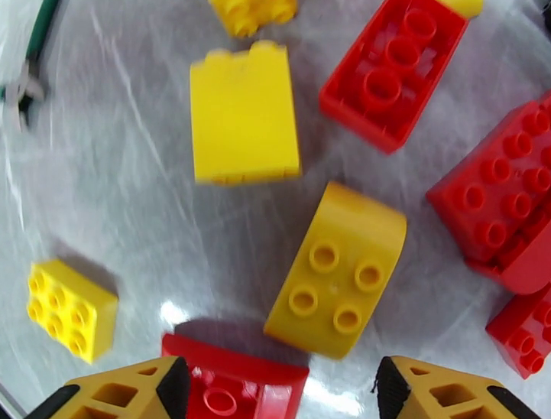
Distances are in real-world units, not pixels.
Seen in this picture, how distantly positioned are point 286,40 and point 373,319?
119 millimetres

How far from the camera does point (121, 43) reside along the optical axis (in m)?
0.13

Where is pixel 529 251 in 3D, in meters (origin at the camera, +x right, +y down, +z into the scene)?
(0.086, 0.014, 0.081)

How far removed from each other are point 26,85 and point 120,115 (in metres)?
0.08

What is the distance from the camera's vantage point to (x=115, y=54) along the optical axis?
132 millimetres

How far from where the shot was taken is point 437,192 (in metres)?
0.10

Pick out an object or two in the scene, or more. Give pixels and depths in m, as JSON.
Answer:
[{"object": "yellow plain-faced block", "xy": [245, 114], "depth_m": 0.093}, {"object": "red curved brick", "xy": [234, 392], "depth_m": 0.108}, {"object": "yellow rounded brick", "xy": [337, 274], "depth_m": 0.102}, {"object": "red long brick", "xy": [394, 64], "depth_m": 0.094}]

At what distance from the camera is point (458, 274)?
115mm

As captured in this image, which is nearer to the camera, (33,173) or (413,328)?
(413,328)

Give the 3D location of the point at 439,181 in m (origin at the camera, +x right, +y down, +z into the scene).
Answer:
(0.064, -0.011, 0.115)

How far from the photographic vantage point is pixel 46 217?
140mm

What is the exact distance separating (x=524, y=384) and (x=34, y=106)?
320mm

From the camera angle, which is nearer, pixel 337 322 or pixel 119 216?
pixel 337 322

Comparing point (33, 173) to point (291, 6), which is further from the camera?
point (33, 173)

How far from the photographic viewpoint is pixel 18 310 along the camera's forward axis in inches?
5.77

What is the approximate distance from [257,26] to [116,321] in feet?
0.48

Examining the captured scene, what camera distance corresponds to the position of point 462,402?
6.1 cm

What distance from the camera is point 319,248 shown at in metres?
0.10
